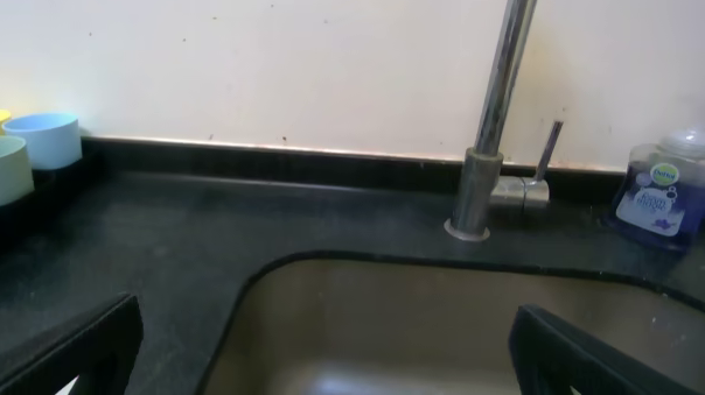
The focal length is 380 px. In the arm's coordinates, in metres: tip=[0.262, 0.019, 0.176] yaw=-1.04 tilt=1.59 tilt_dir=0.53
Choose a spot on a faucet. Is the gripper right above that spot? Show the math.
Faucet: pixel (497, 104)
Spot straight below the gripper: below the image
Gap right in the image ≈ 0.151 m
Gap up in the image ≈ 0.281 m
Image right, in the arm's axes = (cos(yaw), sin(yaw)) = (cos(-1.04), sin(-1.04)) = (0.506, -0.862)
Image up, in the arm's axes = (-sin(yaw), cos(yaw)) = (0.862, 0.506)
Move = gap right × image right + gap up × image up = 0.151 × (0.506, -0.862) + 0.281 × (0.862, 0.506) = (0.319, 0.012) m
New position = tip + move = (0.262, 0.019) + (0.319, 0.012) = (0.581, 0.031) m
Length of the move = √(0.319² + 0.012²) = 0.319 m
Lined up (within 0.02 m)? 0.319 ≥ 0.02, so no
